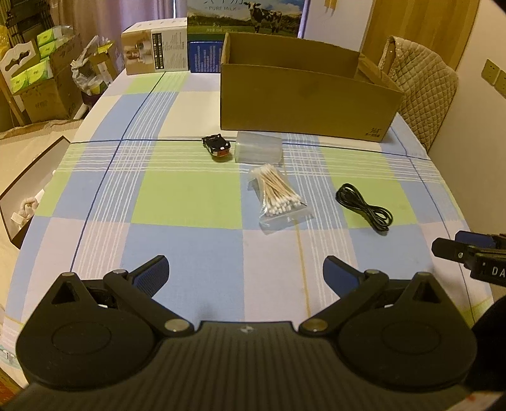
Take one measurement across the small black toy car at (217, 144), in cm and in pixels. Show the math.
True size ≈ 3.6 cm
Edge pixels: (206, 148), (229, 142)
Size in pixels = √((229 - 206)² + (148 - 142)²) = 24 px
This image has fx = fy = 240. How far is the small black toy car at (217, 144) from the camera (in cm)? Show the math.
Distance = focal length · true size / size in pixels = 240 · 3.6 / 24 = 36.0 cm
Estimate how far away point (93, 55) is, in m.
0.793
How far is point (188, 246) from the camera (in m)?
0.272
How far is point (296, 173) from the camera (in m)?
0.361
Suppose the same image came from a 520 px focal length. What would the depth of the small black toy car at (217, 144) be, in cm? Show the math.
Distance = focal length · true size / size in pixels = 520 · 3.6 / 24 = 78.0 cm
